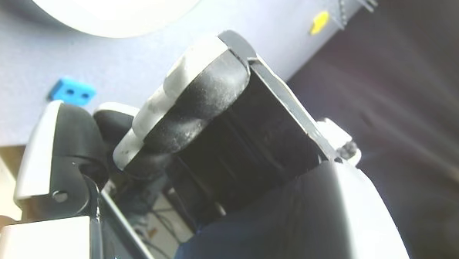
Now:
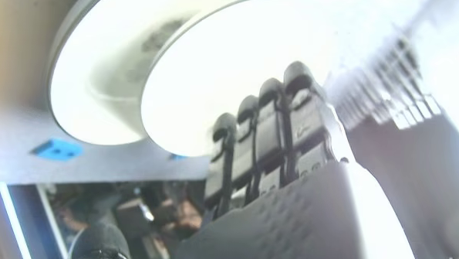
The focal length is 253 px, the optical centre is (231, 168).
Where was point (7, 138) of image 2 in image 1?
[17, 80]
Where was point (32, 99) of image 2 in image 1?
[20, 21]
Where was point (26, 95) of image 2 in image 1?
[13, 15]
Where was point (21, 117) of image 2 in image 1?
[19, 49]
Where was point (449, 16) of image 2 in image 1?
out of view
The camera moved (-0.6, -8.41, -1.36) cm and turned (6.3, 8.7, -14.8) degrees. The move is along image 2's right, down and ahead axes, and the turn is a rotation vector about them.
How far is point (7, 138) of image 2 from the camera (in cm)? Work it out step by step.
In image 1: (17, 80)
Lens distortion: small
With the camera's turn undone = (17, 80) rotated by (-6.3, -8.7, 14.8) degrees = (-15, 38)
Parallax in y = 38 - 138 = -100 px
Pixels from centre = 38 - 168 = -130 px
Depth = (focal length * move down - pixels from centre * move ahead) / parallax = (253 * (-8.41) - (-130) * (-1.36)) / (-100) = (-2127.73 - 176.8) / (-100) = -2304.53 / (-100) = 23.0 cm
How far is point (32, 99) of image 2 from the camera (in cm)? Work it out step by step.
In image 1: (20, 21)
Lens distortion: small
With the camera's turn undone = (20, 21) rotated by (-6.3, -8.7, 14.8) degrees = (12, -17)
Parallax in y = -17 - 99 = -116 px
Pixels from centre = -17 - 168 = -185 px
Depth = (focal length * move down - pixels from centre * move ahead) / parallax = (253 * (-8.41) - (-185) * (-1.36)) / (-116) = (-2127.73 - 251.6) / (-116) = -2379.33 / (-116) = 20.5 cm
